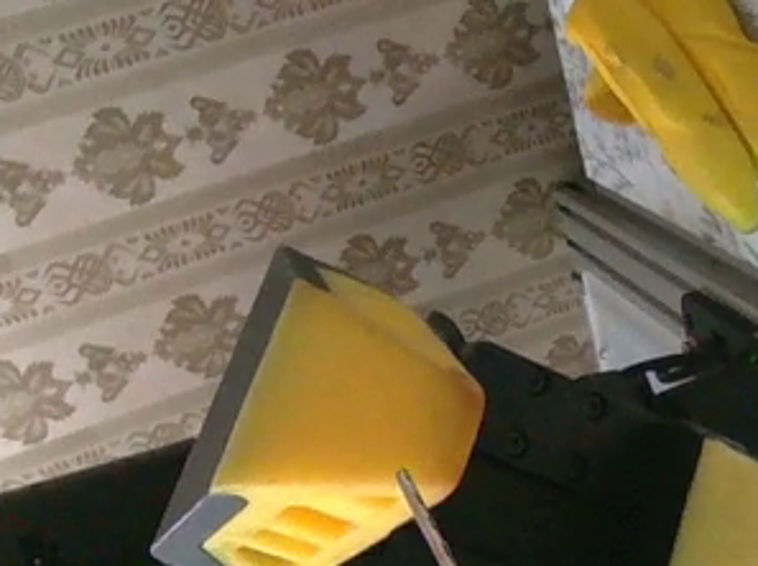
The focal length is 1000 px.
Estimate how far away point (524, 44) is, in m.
0.74
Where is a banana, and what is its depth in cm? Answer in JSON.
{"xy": [639, 59], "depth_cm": 42.5}
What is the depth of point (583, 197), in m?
0.77
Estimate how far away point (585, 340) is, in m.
0.85
